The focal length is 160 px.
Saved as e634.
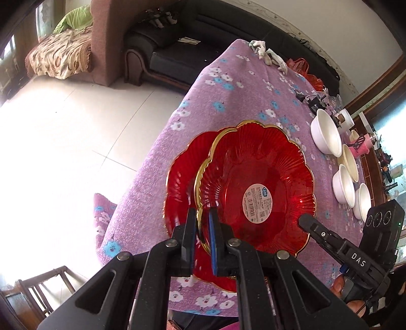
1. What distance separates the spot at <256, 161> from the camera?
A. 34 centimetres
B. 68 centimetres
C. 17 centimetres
C. 17 centimetres
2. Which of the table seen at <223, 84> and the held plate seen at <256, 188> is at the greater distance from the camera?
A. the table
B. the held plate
A. the table
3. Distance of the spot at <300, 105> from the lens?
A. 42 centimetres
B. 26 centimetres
A. 42 centimetres
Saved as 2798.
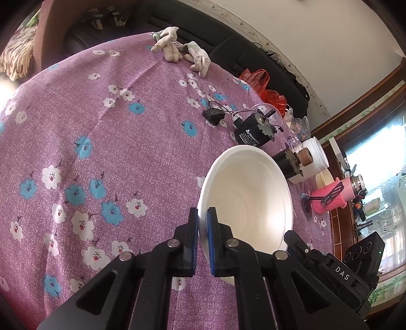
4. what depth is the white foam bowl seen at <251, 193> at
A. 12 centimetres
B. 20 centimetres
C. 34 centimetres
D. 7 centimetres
B. 20 centimetres
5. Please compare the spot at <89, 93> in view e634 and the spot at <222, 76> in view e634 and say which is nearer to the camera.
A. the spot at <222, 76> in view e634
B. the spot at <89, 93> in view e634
A. the spot at <222, 76> in view e634
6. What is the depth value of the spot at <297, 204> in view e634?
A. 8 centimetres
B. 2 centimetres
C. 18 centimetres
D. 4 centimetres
C. 18 centimetres
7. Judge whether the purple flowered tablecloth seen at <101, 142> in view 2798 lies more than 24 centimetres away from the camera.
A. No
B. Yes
A. No
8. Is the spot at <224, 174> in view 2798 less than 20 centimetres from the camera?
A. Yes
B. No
A. Yes
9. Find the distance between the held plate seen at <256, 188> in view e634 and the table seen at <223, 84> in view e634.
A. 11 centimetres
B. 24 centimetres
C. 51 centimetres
B. 24 centimetres
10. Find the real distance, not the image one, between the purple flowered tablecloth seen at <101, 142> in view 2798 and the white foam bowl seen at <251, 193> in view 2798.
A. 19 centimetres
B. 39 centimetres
A. 19 centimetres
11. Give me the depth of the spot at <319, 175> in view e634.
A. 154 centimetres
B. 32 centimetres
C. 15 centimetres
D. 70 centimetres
B. 32 centimetres
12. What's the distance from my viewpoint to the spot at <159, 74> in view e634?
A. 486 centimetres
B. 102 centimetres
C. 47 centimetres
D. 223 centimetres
B. 102 centimetres
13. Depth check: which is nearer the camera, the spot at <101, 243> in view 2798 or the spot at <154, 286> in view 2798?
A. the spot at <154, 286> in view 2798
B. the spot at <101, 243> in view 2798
A. the spot at <154, 286> in view 2798
